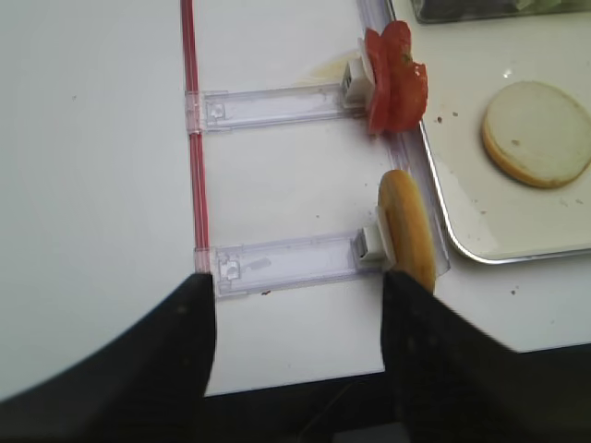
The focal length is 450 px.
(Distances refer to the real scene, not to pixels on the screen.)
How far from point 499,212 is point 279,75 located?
0.719ft

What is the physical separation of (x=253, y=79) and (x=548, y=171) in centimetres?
25.6

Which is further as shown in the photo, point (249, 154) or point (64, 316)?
point (249, 154)

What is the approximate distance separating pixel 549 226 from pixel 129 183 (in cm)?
33.7

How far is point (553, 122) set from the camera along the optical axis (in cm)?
37.7

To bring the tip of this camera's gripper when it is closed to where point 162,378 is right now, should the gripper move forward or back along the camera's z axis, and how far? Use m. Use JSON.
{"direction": "back", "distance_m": 0.043}

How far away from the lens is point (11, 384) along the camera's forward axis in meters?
0.312

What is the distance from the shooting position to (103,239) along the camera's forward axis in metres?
0.349

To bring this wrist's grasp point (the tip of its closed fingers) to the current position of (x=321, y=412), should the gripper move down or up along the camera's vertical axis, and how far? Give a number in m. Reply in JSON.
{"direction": "down", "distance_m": 0.120}

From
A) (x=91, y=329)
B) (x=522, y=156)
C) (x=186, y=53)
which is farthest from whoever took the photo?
(x=186, y=53)

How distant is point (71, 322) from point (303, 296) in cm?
16.8

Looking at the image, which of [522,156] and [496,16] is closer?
[522,156]

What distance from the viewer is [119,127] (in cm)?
38.2

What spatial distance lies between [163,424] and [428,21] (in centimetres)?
42.8

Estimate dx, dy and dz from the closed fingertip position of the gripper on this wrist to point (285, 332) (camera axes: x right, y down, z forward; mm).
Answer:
(-9, 68, 208)

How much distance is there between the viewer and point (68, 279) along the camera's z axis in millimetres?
338

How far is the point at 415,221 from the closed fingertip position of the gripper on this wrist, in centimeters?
15.4

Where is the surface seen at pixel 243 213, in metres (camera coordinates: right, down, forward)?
(-0.042, 0.011, 0.359)

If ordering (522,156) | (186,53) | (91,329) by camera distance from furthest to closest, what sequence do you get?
(186,53)
(522,156)
(91,329)

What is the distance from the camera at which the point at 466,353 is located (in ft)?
0.251

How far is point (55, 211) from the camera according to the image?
35.6 cm

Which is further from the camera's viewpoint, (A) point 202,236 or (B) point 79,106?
(B) point 79,106

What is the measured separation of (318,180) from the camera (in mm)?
371

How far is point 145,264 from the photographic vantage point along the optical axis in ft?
1.127

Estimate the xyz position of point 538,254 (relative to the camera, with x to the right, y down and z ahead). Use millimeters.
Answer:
(176, 39, 332)

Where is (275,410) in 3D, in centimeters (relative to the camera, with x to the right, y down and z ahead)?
(-1.5, 14.6, 31.7)

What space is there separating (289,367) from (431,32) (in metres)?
0.321
